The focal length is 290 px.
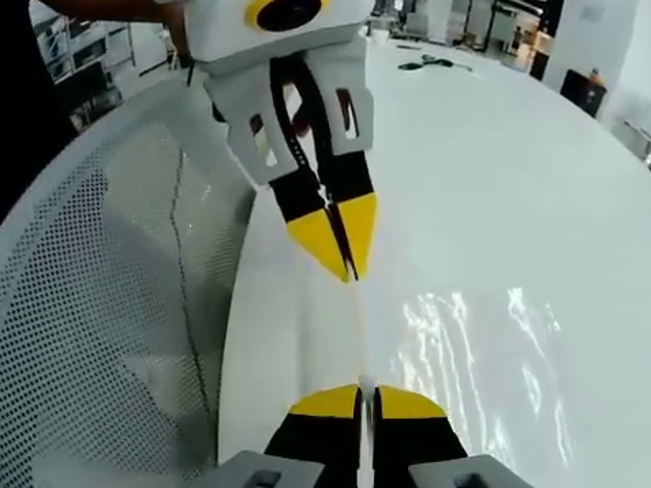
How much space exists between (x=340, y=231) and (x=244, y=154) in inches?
2.49

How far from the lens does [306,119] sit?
137 millimetres

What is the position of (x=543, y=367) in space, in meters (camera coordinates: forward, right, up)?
(0.167, 0.174, -0.103)

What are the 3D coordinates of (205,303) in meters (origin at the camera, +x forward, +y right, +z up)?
(0.226, -0.103, -0.049)

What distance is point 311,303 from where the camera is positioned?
0.220 meters

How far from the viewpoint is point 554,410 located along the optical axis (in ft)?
0.462

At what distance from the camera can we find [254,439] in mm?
151

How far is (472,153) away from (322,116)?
0.345 m

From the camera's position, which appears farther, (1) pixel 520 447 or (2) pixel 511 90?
(2) pixel 511 90

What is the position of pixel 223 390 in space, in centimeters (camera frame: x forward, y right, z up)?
(17.3, -7.5, -10.1)

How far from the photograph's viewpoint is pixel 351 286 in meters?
0.228

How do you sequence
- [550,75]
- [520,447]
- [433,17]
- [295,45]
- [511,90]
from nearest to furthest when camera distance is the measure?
[295,45], [520,447], [511,90], [550,75], [433,17]

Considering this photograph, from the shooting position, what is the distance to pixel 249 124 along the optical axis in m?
0.123

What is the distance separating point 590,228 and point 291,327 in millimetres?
410

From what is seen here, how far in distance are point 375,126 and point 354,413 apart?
427 millimetres

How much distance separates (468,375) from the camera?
174 mm

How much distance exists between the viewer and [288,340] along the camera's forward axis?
0.200 meters

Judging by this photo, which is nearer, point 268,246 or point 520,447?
point 520,447

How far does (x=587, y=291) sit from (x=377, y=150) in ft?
1.050

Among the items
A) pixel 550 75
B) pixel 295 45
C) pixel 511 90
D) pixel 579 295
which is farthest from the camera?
pixel 550 75

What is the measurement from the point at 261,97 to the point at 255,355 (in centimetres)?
16.4

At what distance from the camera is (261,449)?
146 millimetres

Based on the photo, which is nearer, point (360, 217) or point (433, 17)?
point (360, 217)
